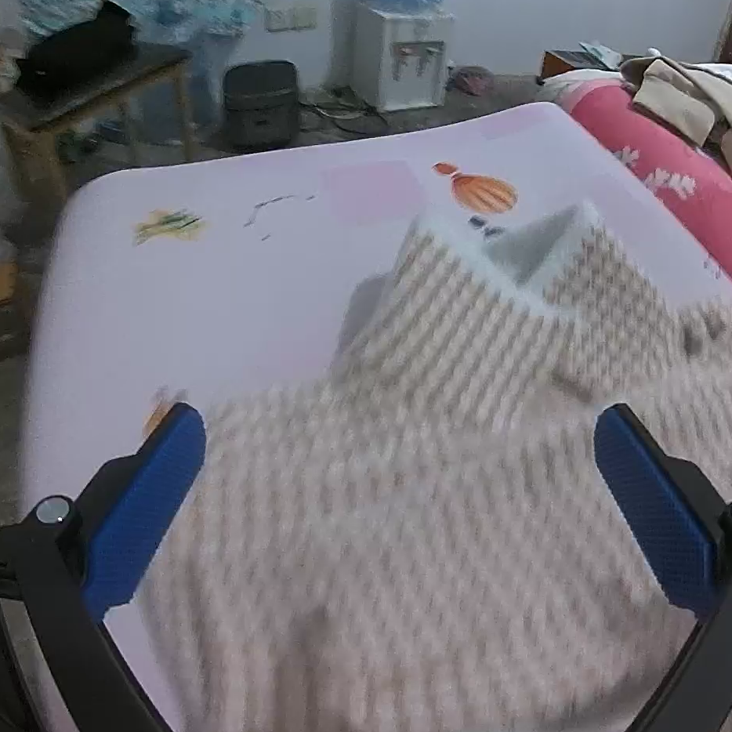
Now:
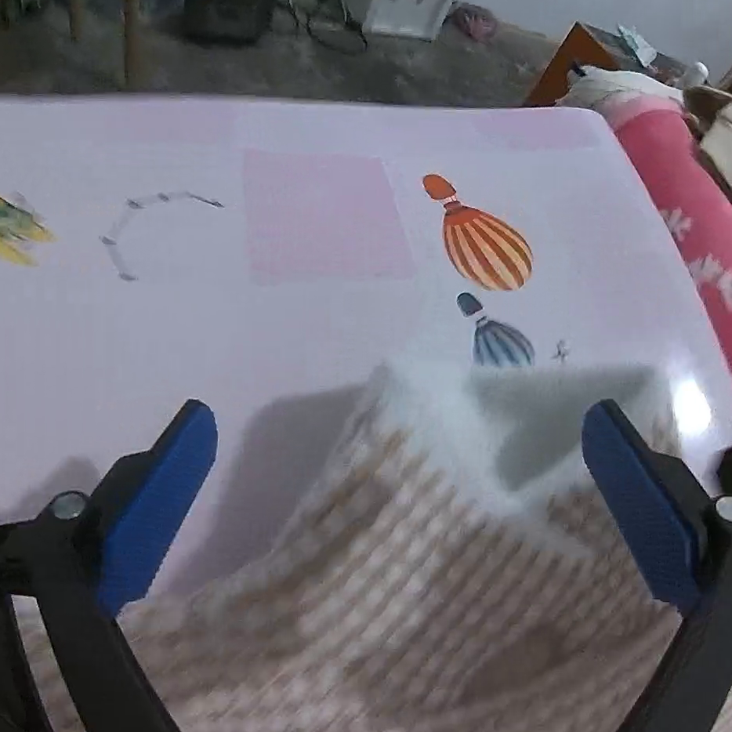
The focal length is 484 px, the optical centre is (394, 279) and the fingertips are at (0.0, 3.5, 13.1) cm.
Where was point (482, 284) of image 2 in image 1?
[483, 212]
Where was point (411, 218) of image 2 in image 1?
[430, 187]
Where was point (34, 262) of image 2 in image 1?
[202, 239]
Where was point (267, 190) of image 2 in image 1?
[337, 187]
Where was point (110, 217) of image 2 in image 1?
[245, 213]
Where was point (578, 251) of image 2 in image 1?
[549, 185]
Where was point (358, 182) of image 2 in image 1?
[393, 174]
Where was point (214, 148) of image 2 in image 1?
[298, 173]
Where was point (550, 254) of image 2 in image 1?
[528, 189]
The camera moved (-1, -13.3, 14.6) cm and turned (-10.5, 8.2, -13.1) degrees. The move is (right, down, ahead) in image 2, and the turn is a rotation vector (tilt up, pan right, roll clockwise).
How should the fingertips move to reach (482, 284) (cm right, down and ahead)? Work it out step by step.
In image 1: (483, 212)
Lens distortion: small
Corrected for the turn = (483, 212) rotated by (10.5, -8.2, 13.1) degrees = (439, 136)
Parallax in y = 136 - 284 = -148 px
Pixels from centre = 136 - 279 = -143 px
Depth = (focal length * move down - pixels from centre * move ahead) / parallax = (484 * (-13.3) - (-143) * 14.6) / (-148) = (-6437.2 - (-2087.8)) / (-148) = -4349.4 / (-148) = 29.4 cm
Right of the camera = (x - centre x) * depth / focal length = (482 - 394) * 29.4 / 484 = 5.3 cm
Down from the camera = (y - centre y) * depth / focal length = (284 - 279) * 29.4 / 484 = 0.3 cm
Offset = (right, down, depth) - fingertips = (5.3, 0.3, 29.4) - (0.0, 3.5, 13.1) = (5.3, -3.2, 16.3) cm
Between the fingers? no
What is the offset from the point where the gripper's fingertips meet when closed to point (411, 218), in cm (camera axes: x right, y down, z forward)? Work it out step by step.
In image 1: (430, 187)
Lens distortion: small
Corrected for the turn = (430, 187) rotated by (10.5, -8.2, 13.1) degrees = (392, 95)
Parallax in y = 95 - 218 = -123 px
Pixels from centre = 95 - 279 = -184 px
Depth = (focal length * move down - pixels from centre * move ahead) / parallax = (484 * (-13.3) - (-184) * 14.6) / (-123) = (-6437.2 - (-2686.4)) / (-123) = -3750.8 / (-123) = 30.5 cm
Right of the camera = (x - centre x) * depth / focal length = (411 - 394) * 30.5 / 484 = 1.1 cm
Down from the camera = (y - centre y) * depth / focal length = (218 - 279) * 30.5 / 484 = -3.8 cm
Offset = (right, down, depth) - fingertips = (1.1, -3.8, 30.5) - (0.0, 3.5, 13.1) = (1.1, -7.3, 17.4) cm
Between the fingers? no
